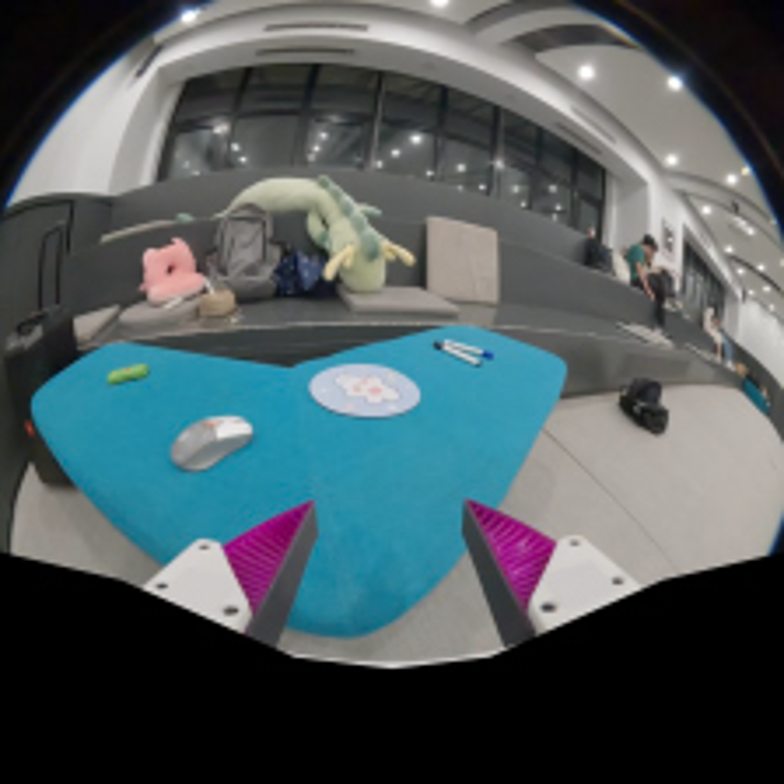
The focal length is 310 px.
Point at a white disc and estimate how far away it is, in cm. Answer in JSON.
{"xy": [355, 390], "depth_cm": 54.3}
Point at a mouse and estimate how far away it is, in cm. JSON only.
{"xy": [211, 442], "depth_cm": 33.5}
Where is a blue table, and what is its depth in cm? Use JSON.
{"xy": [421, 474], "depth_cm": 37.1}
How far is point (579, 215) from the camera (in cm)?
333.4
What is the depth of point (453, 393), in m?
0.579
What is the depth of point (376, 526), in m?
0.292
